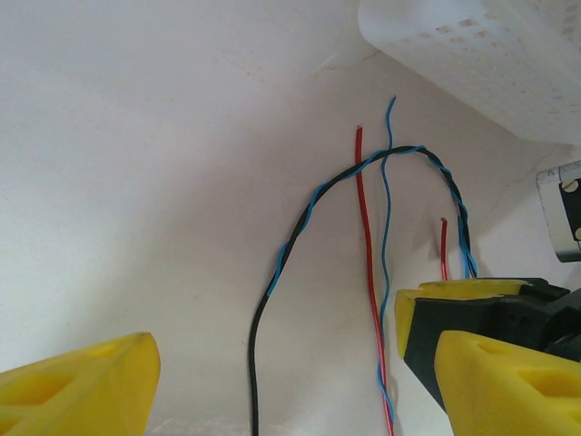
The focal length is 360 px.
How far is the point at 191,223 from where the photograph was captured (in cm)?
18.0

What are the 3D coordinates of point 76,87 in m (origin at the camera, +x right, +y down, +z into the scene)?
(-0.095, -0.057, 0.157)

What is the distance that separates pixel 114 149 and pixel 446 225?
0.22 meters

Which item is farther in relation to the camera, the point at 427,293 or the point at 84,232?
the point at 427,293

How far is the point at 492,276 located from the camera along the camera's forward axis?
0.29m

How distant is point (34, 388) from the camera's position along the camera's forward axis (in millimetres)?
71

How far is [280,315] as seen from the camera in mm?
204

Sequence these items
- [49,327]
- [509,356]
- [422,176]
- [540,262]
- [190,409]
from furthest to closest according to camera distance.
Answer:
[540,262]
[422,176]
[190,409]
[49,327]
[509,356]

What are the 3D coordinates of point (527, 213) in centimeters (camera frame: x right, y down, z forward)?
(21.1, -0.3, 31.5)

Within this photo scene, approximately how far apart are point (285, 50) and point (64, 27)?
10.8cm

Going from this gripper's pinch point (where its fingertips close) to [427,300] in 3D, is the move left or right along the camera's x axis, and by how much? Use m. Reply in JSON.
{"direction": "right", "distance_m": 0.066}

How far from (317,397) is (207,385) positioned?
0.07 meters

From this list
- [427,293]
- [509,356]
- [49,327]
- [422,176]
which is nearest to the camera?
[509,356]

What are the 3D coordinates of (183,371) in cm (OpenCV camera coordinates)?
(-5.4, 7.8, 17.9)

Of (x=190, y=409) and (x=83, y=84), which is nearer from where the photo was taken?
(x=83, y=84)

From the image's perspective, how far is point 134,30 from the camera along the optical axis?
0.17m

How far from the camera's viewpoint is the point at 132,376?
0.08 meters

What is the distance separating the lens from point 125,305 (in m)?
0.17

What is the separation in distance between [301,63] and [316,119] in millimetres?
33

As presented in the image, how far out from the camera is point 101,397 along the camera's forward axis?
7.0 centimetres

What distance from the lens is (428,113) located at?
25.7cm

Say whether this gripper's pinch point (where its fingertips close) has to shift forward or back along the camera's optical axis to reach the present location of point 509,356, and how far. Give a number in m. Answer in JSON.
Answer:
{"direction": "back", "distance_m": 0.018}

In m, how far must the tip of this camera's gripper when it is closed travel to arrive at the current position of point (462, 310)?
0.10

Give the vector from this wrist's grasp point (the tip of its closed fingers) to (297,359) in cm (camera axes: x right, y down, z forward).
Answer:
(0.2, 4.8, 11.5)

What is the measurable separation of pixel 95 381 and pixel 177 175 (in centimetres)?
12.2

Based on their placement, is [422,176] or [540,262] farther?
[540,262]

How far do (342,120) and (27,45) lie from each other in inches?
6.34
